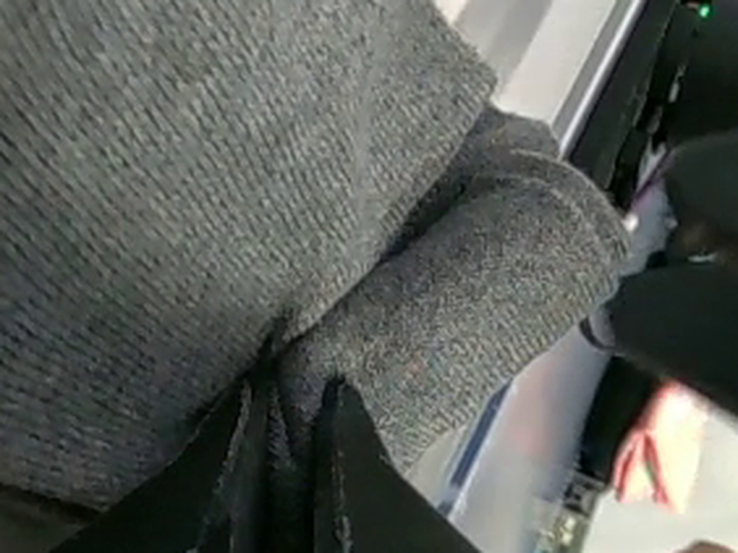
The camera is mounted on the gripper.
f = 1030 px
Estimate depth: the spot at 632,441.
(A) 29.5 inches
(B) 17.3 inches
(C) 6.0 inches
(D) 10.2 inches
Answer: A
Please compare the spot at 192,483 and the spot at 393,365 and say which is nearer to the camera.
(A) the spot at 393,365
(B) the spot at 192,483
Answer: B
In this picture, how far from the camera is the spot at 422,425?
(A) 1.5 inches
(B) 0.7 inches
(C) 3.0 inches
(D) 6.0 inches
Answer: D
